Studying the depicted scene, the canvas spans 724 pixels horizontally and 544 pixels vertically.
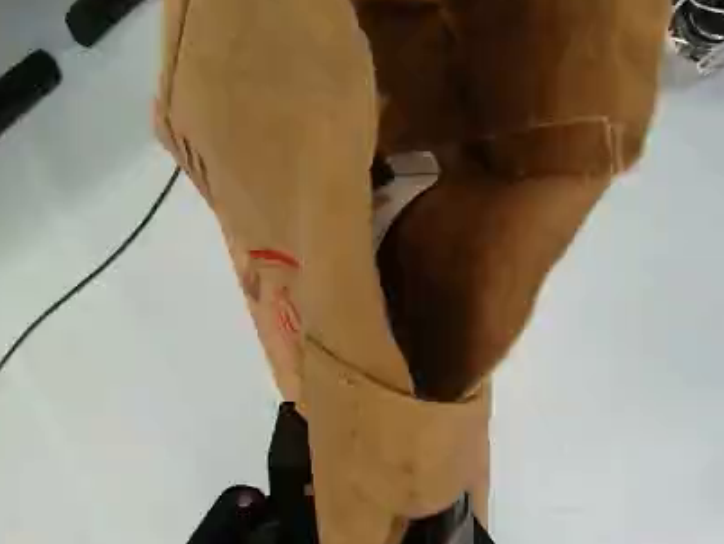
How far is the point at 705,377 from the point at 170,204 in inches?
46.43

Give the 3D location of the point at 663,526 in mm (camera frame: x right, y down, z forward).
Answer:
(615, 519, 849)

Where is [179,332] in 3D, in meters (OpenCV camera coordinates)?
(-0.443, 0.147, 1.015)

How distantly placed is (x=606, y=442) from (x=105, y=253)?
120.9 cm

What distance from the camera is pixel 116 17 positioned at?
1004 mm

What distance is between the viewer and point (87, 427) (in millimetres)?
1061

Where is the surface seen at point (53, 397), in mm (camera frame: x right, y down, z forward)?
(-826, 333, 1077)

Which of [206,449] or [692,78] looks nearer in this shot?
[692,78]

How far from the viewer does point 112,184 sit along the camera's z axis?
103.5 cm

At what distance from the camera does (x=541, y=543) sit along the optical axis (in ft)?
2.905

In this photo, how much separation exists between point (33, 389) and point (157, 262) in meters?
0.528

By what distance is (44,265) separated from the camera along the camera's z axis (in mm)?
1072

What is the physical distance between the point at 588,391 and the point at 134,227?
1.076 meters

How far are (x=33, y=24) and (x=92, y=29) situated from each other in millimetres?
209

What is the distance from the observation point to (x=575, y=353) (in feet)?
2.870

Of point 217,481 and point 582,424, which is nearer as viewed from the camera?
point 582,424

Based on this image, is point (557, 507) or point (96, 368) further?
point (96, 368)

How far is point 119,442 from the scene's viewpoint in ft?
3.436

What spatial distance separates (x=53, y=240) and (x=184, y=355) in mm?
457

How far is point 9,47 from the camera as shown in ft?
3.530

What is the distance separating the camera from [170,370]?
1.021m
